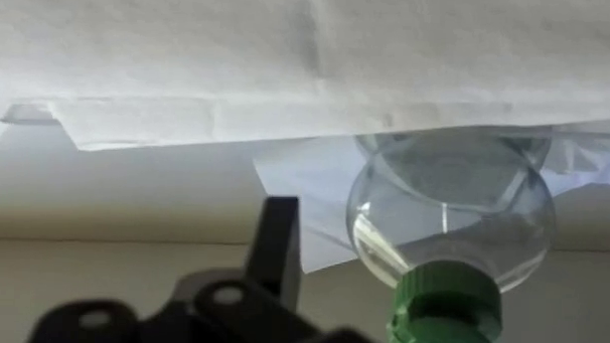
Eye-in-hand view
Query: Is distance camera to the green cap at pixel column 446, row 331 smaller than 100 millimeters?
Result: No
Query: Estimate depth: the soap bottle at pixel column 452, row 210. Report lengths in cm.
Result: Approximately 21.8 centimeters
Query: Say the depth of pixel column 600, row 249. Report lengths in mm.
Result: Approximately 472 millimeters
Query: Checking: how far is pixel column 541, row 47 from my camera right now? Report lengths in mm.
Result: Approximately 173 millimeters
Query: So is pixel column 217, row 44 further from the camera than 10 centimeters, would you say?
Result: Yes
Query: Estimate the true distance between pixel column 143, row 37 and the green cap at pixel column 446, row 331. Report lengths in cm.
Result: Approximately 10.8 centimeters
